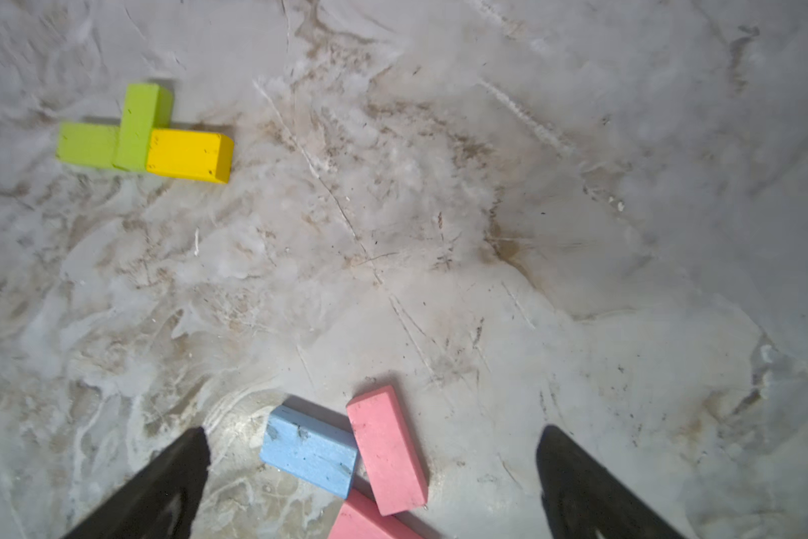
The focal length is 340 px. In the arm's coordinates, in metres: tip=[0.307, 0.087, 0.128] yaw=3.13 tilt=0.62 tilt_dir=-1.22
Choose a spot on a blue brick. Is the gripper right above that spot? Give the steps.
Blue brick: at (310, 451)
Spot straight below the gripper: (421, 364)
Offset right in the image: about -0.066 m
Offset up in the image: about -0.049 m
Image right, in the arm's axes = (cos(yaw), sin(yaw)) = (cos(3.13), sin(3.13)) = (-1.000, 0.012)
Image up, in the arm's axes = (-sin(yaw), cos(yaw)) = (-0.012, -1.000)
Move = offset right * image right + offset up * image up = -0.066 * (-1.000, 0.012) + (-0.049) * (-0.012, -1.000) = (0.067, 0.048) m
New position = tip + move = (0.307, 0.087) + (0.067, 0.048) = (0.374, 0.135) m
Distance to move = sqrt(0.067^2 + 0.048^2) = 0.082 m
Lined up (within 0.02 m)? 0.082 >= 0.02, so no
